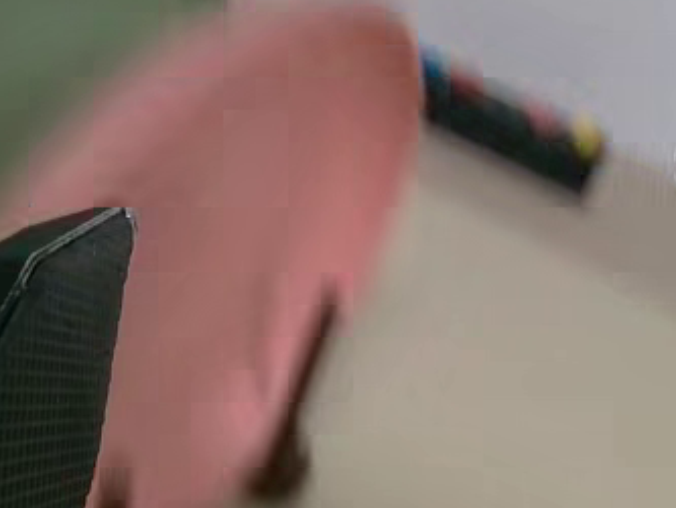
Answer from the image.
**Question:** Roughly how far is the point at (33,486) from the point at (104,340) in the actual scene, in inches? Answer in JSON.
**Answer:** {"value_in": 1.0}

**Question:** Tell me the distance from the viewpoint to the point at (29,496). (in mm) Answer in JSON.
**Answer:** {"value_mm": 71}

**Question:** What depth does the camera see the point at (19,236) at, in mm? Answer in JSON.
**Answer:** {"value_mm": 80}

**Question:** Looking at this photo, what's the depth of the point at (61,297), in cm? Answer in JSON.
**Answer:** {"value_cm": 7.9}

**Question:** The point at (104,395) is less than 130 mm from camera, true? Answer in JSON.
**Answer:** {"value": true}

